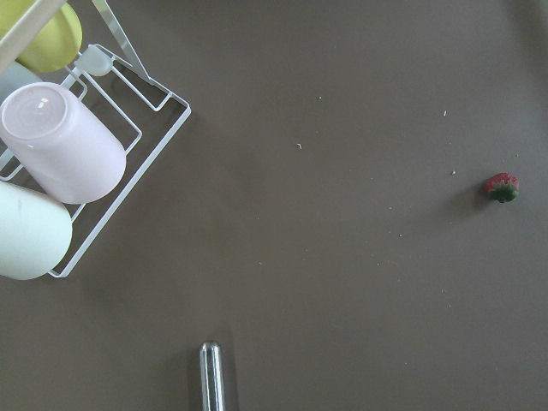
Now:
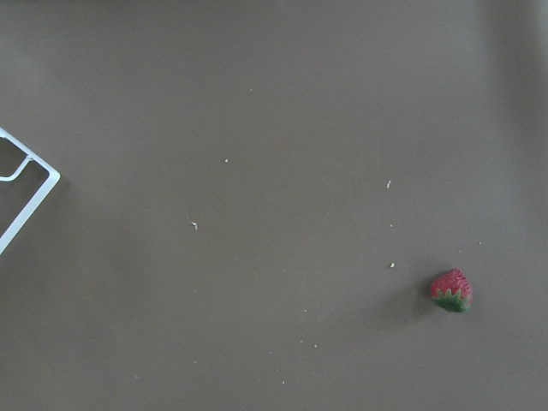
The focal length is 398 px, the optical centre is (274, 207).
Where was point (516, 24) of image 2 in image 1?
[525, 0]
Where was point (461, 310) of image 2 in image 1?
[512, 197]
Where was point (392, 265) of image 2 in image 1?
[453, 172]
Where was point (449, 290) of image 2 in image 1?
[502, 181]
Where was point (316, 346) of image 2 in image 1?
[401, 235]
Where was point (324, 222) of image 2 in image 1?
[399, 141]
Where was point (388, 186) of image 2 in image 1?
[445, 115]
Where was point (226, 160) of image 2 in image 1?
[320, 97]
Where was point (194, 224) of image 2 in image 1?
[299, 145]
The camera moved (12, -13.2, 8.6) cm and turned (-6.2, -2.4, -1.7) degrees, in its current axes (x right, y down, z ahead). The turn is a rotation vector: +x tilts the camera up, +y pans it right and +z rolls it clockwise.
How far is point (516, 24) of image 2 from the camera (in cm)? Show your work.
Same point in image 1: (525, 0)
Lens distortion: small
Corrected for the turn = (525, 0) rotated by (6.2, 2.4, 1.7) degrees = (574, -57)
Parallax in y = -57 - 24 = -81 px
Pixels from centre = -57 - 207 = -264 px
Depth = (focal length * move down - pixels from centre * move ahead) / parallax = (398 * (-13.2) - (-264) * 8.6) / (-81) = (-5253.6 - (-2270.4)) / (-81) = -2983.2 / (-81) = 36.8 cm
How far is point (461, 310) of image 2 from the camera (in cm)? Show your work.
Same point in image 1: (512, 197)
Lens distortion: small
Corrected for the turn = (512, 197) rotated by (6.2, 2.4, 1.7) degrees = (538, 160)
Parallax in y = 160 - 310 = -150 px
Pixels from centre = 160 - 207 = -47 px
Depth = (focal length * move down - pixels from centre * move ahead) / parallax = (398 * (-13.2) - (-47) * 8.6) / (-150) = (-5253.6 - (-404.2)) / (-150) = -4849.4 / (-150) = 32.3 cm
